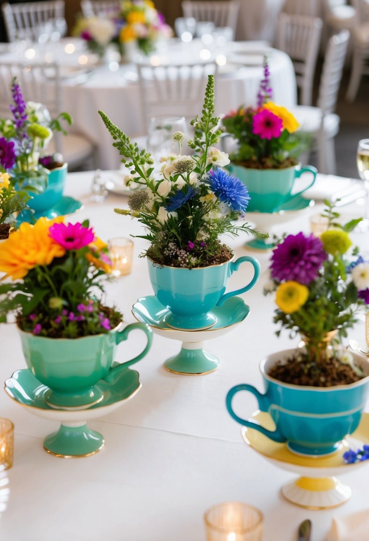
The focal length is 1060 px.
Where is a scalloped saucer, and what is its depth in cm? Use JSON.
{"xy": [74, 418], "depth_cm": 108.2}
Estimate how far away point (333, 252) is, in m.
1.016
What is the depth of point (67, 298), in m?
1.083
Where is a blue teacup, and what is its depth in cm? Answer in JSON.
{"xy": [196, 291], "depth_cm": 124.7}
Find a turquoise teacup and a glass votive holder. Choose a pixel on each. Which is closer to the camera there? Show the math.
Turquoise teacup: pixel (77, 364), depth ≈ 108.4 cm
Glass votive holder: pixel (120, 255), depth ≈ 154.5 cm
Depths: 108.4 < 154.5
Closer: turquoise teacup
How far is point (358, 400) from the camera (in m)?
1.016
